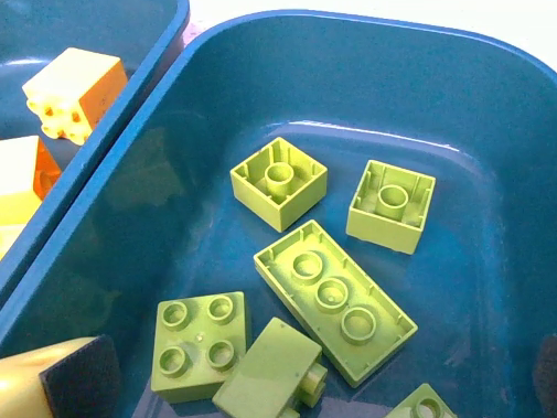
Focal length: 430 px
From the camera's point of view, which is nearer: the light green lego at pixel 345,311 or the yellow brick at pixel 73,90? Tell me briefly.
Answer: The light green lego is the nearer one.
Please tell me how long the light green lego at pixel 345,311 is. (Unit: cm) Tell me briefly.
Answer: Maybe 6.3 cm.
Looking at the light green lego at pixel 345,311, how wide is it in cm? Tell me briefly.
Answer: Close to 3.2 cm.
What depth does the camera see the light green brick at pixel 387,216 at in cm? Tell me briefly.
Answer: Roughly 18.6 cm from the viewpoint.
